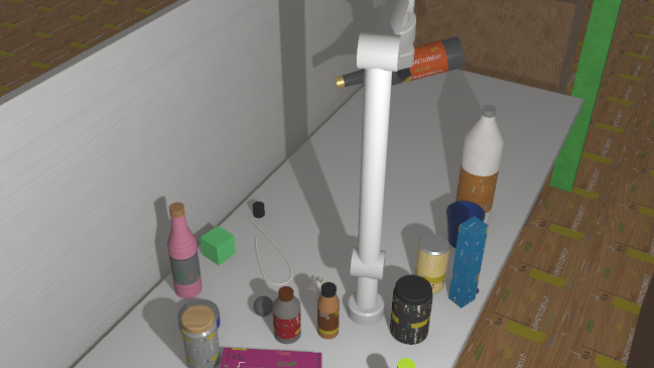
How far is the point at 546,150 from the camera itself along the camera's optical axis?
1.985 m

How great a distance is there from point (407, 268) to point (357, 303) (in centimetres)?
19.3

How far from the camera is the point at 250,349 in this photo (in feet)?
4.461

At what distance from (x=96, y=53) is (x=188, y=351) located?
0.574 metres

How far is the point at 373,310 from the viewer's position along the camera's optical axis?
145.4 centimetres

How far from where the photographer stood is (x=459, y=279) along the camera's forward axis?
4.837 feet

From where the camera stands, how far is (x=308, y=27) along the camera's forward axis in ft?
6.098

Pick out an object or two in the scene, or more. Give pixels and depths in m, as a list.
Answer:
- ball (263, 305): 1.456 m
- can (432, 260): 1.475 m
- bottle (481, 161): 1.601 m

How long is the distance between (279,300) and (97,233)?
0.376m

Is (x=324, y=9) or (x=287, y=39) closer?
(x=287, y=39)

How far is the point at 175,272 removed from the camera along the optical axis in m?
1.479

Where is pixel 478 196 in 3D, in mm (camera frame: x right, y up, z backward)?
(356, -28, -1660)

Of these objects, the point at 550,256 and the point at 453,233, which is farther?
the point at 550,256

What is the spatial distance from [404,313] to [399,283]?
5.7 cm

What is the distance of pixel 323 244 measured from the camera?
1664 mm

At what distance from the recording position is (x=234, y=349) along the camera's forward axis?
135.9 centimetres

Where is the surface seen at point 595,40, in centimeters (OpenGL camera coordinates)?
(102.1, 54.5, -267.7)

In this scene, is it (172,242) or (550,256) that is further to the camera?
(550,256)
